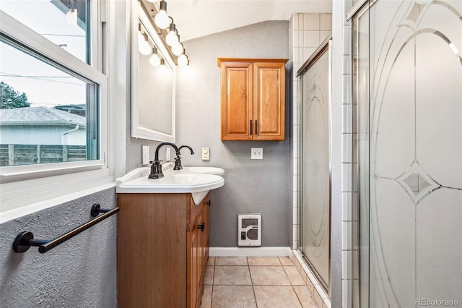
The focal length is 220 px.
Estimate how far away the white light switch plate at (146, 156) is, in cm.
146.2
